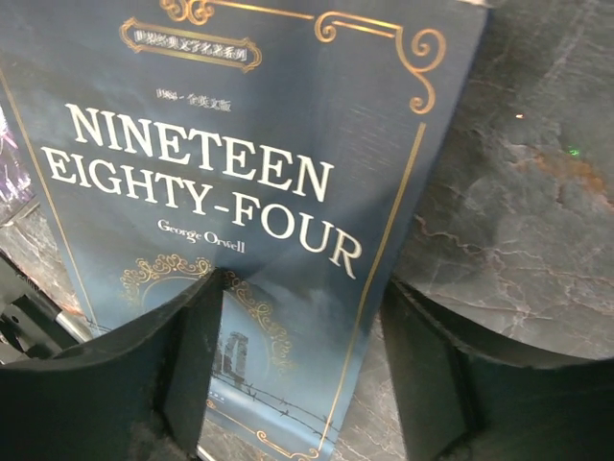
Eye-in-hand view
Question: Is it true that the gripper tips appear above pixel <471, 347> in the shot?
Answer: yes

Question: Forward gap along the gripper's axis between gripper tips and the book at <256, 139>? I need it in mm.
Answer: around 10 mm

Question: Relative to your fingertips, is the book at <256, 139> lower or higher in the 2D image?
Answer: higher

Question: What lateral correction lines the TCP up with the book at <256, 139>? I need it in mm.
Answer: left 12 mm

